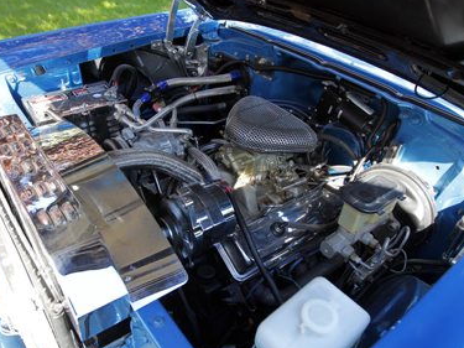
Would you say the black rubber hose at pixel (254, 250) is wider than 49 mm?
no
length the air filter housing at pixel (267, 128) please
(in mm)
approximately 266 mm
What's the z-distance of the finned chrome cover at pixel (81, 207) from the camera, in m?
approximately 1.086 m
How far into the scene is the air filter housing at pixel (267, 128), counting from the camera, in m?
approximately 1.460 m
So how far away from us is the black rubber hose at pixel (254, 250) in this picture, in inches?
approximately 51.8 in
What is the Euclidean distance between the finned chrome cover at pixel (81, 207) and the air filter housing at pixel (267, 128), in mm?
approximately 615 mm
